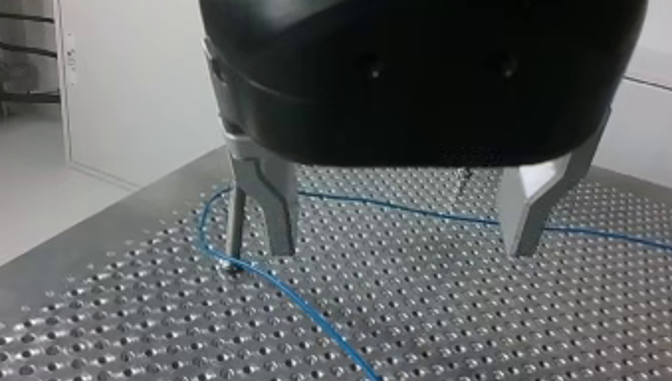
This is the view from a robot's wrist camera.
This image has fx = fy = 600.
camera depth of the surface at x=145, y=20: 1580 millimeters.
the surface at x=288, y=318/the surface at x=207, y=80 closer to camera: The surface at x=288, y=318.
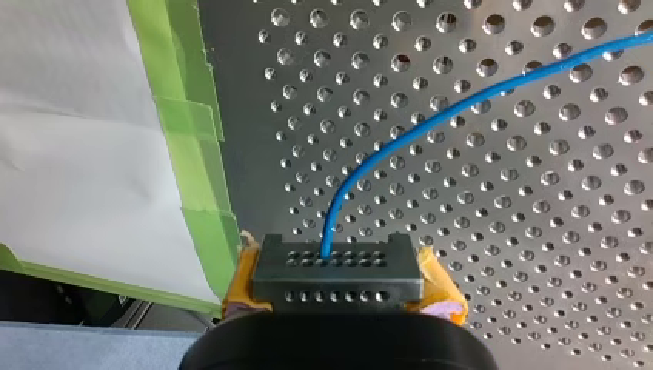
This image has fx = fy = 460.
camera depth of the surface at x=59, y=264: 477 millimeters.
the surface at x=102, y=259/the surface at x=111, y=322 closer to camera: The surface at x=102, y=259.
